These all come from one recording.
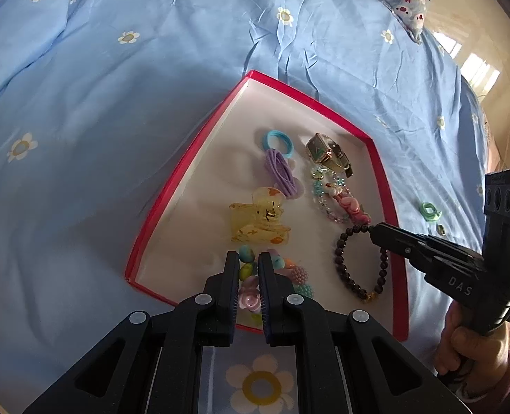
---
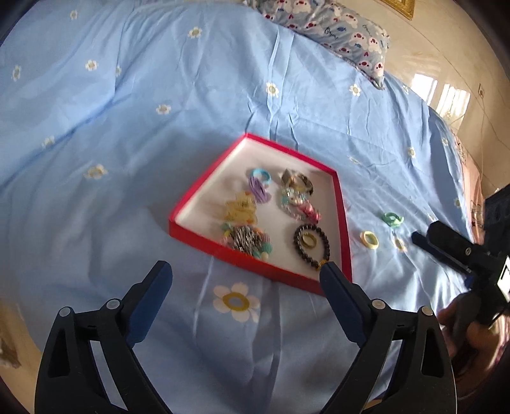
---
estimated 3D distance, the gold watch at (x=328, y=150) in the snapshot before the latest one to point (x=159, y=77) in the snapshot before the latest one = 24.5 centimetres
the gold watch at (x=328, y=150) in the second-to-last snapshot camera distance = 21.5 centimetres
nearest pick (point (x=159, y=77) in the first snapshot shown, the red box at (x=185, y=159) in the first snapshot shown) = the red box at (x=185, y=159) in the first snapshot shown
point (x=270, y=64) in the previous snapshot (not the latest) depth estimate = 35.8 centimetres
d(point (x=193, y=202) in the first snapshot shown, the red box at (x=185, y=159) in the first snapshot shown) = 3.2 centimetres
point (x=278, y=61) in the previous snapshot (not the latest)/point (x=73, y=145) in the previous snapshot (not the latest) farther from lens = point (x=278, y=61) in the previous snapshot (not the latest)
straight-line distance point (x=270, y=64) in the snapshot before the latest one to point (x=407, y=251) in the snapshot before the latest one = 39.9 centimetres
